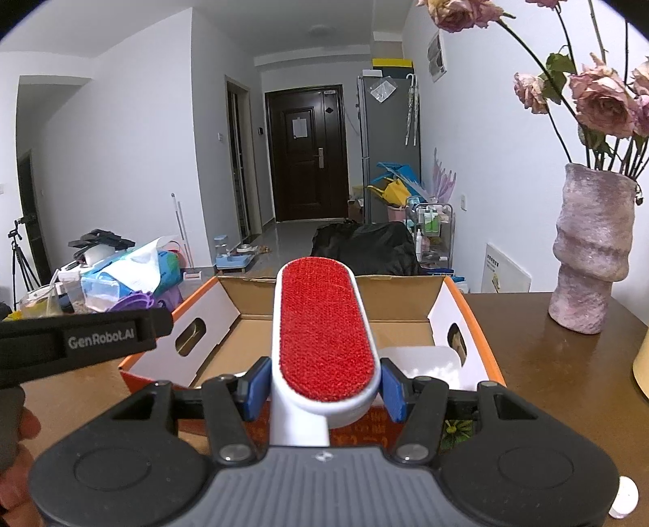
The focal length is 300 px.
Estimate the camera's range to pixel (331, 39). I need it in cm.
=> 301.2cm
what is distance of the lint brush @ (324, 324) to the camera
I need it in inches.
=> 5.8in
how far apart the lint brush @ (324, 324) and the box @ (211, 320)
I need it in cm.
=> 28.1cm
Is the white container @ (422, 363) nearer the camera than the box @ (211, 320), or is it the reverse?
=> the white container
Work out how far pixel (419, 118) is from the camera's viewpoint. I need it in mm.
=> 2406mm
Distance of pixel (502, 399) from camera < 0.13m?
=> yes
